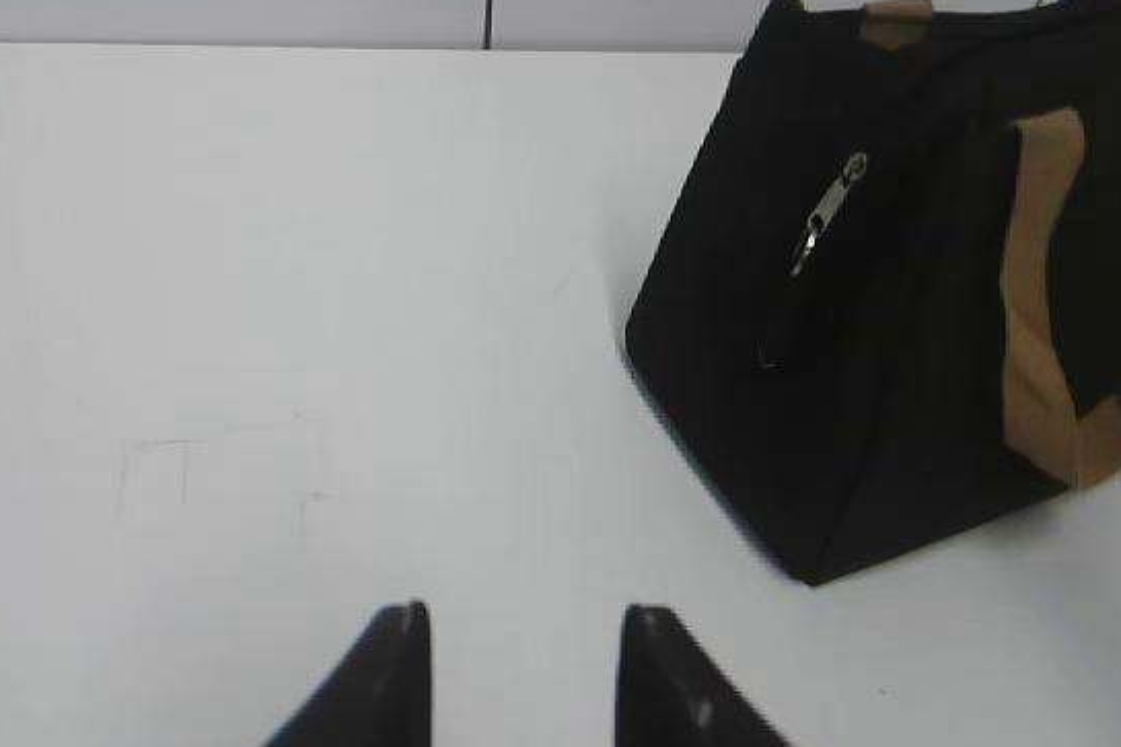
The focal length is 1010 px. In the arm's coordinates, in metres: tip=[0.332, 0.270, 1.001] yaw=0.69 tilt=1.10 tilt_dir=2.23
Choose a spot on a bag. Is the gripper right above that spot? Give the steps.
Bag: at (877, 375)
Where the gripper would land: below the picture
Gap right in the picture ≈ 0.133 m
Gap up in the picture ≈ 0.192 m
Picture right, in the arm's axes = (cos(yaw), sin(yaw)) = (cos(0.69), sin(0.69)) = (0.771, 0.637)
Picture up, in the arm's axes = (-sin(yaw), cos(yaw)) = (-0.637, 0.771)
Move = gap right × picture right + gap up × picture up = 0.133 × (0.771, 0.637) + 0.192 × (-0.637, 0.771) = (-0.020, 0.233) m
Goal = tip + move = (0.332, 0.270) + (-0.020, 0.233) = (0.312, 0.503) m
Distance to move = √((-0.020)² + 0.233²) = 0.234 m
Lined up (within 0.02 m)? 0.234 ≥ 0.02, so no
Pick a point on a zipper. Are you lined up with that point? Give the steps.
Zipper: at (829, 212)
Where the gripper would land: below the picture
Gap right in the picture ≈ 0.110 m
Gap up in the picture ≈ 0.226 m
Picture right, in the arm's axes = (cos(yaw), sin(yaw)) = (cos(0.69), sin(0.69)) = (0.771, 0.637)
Picture up, in the arm's axes = (-sin(yaw), cos(yaw)) = (-0.637, 0.771)
Move = gap right × picture right + gap up × picture up = 0.110 × (0.771, 0.637) + 0.226 × (-0.637, 0.771) = (-0.059, 0.244) m
Goal = tip + move = (0.332, 0.270) + (-0.059, 0.244) = (0.273, 0.514) m
Distance to move = √((-0.059)² + 0.244²) = 0.251 m
Lined up (within 0.02 m)? 0.251 ≥ 0.02, so no
